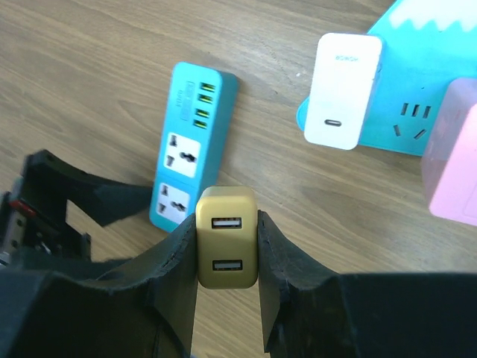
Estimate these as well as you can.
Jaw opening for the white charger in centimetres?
2.9
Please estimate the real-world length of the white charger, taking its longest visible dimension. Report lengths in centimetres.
5.4
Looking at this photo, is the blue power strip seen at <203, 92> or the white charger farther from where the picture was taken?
blue power strip
